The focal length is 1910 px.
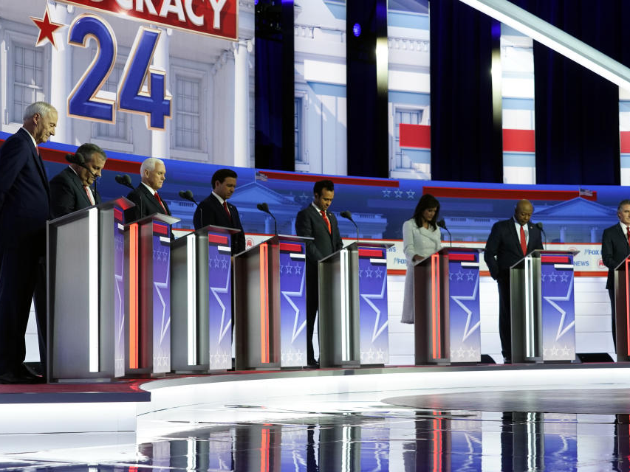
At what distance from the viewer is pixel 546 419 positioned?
7428 mm

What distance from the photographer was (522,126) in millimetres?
19302

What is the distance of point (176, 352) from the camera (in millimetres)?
9326

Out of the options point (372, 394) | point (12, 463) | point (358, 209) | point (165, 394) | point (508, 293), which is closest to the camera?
point (12, 463)

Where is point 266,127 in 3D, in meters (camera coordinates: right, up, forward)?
(-0.42, 0.94, 16.55)

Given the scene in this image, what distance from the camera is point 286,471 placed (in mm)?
4734

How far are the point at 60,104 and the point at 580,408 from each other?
6.09m

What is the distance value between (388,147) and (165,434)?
39.1ft

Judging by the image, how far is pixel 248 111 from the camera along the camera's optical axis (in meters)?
16.2

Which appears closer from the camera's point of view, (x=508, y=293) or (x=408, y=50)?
(x=508, y=293)

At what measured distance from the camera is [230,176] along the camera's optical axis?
10804 mm

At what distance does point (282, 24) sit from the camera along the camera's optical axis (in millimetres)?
16999

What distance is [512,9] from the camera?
5470 mm

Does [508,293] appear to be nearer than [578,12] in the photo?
Yes

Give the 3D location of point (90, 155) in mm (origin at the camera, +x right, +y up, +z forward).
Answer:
(-982, 354, 8365)

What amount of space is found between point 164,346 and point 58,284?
5.71 feet

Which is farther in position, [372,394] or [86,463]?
[372,394]

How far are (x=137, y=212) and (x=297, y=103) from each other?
8.18 meters

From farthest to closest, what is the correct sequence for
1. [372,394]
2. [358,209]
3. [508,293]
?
[358,209], [508,293], [372,394]

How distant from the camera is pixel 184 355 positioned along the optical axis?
9.27 m

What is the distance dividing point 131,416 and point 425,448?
1.21m

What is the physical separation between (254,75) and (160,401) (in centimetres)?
831

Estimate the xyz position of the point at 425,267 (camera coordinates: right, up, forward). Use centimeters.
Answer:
(71, -20, 1242)
